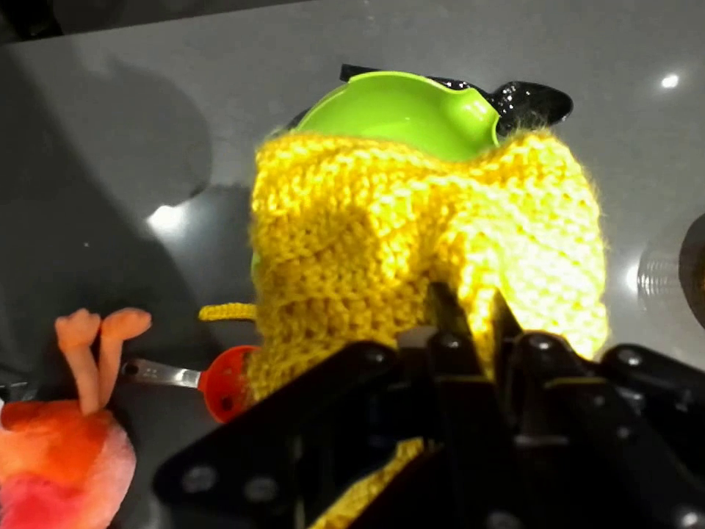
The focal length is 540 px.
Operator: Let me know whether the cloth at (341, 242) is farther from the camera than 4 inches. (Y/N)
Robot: Y
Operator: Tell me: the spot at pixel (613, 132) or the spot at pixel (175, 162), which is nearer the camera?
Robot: Looks like the spot at pixel (175, 162).
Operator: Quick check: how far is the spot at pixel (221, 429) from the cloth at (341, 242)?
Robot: They're about 3.7 inches apart.
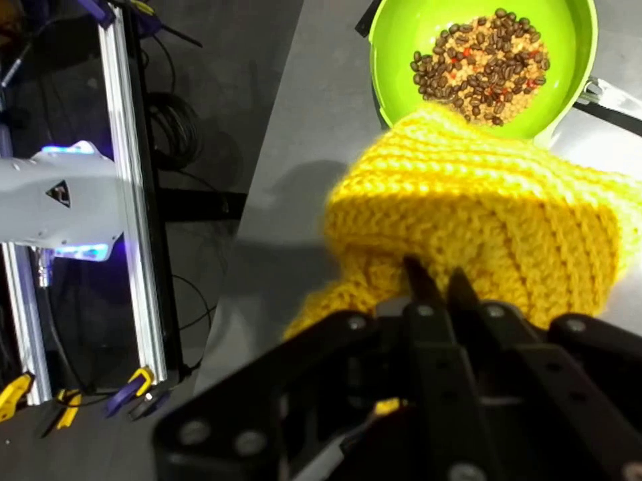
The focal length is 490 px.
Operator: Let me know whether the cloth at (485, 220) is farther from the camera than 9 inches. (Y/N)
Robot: N
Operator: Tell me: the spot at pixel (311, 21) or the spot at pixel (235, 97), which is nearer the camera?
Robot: Looks like the spot at pixel (311, 21).
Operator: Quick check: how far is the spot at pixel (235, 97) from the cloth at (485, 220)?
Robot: They're about 57.8 inches apart.
